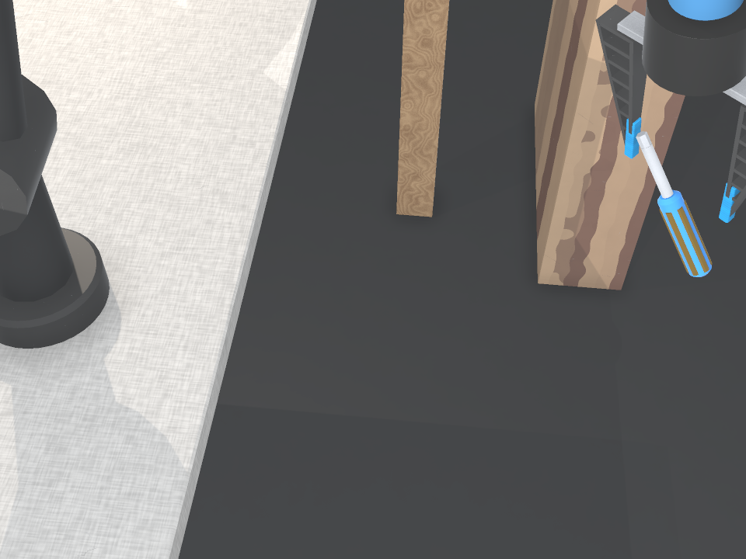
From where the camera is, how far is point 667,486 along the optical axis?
1.600m

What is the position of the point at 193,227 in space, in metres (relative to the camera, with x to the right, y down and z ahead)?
(-0.161, -0.046, 0.831)

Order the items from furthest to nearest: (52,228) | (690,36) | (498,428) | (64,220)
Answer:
(498,428), (64,220), (52,228), (690,36)

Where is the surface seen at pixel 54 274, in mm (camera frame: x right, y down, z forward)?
(-249, -4, 725)

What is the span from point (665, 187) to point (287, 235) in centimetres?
135.5

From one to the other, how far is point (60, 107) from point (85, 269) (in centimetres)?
26.3

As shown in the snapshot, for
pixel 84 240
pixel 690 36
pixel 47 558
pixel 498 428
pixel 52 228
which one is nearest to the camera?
pixel 690 36

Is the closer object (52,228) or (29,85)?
(29,85)

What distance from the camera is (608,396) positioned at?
171.9cm

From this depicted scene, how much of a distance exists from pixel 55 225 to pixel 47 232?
0.039ft

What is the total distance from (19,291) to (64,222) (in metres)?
0.129

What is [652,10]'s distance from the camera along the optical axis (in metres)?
0.528

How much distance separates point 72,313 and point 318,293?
1.152 metres

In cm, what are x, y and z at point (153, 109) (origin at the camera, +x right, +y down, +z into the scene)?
(-22.2, -17.2, 93.7)

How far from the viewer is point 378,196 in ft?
6.748

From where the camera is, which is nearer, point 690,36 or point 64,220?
point 690,36

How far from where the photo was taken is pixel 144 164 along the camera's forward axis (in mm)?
885

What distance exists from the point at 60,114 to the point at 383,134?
1.316m

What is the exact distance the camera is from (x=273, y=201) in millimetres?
2043

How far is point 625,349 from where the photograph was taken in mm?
1788

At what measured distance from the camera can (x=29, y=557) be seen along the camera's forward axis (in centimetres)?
63.0

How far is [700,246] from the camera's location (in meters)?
0.704

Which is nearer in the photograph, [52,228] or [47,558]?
[47,558]
